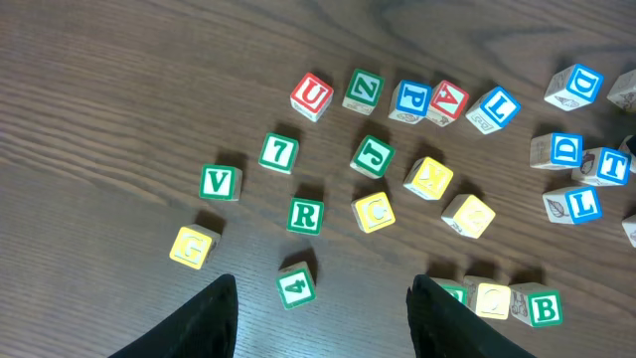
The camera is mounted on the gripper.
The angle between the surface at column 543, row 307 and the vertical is 89 degrees.
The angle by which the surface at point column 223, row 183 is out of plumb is 89 degrees.
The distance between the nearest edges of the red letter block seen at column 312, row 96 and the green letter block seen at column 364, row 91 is 1cm.
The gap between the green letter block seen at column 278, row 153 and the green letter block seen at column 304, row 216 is 2cm.
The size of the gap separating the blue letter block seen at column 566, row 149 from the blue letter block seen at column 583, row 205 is 2cm.
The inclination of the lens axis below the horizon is 86 degrees.
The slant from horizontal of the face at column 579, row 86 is 1 degree.
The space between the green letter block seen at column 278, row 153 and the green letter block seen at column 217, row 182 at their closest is 2cm.
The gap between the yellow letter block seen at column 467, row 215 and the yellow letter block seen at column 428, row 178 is 2cm.
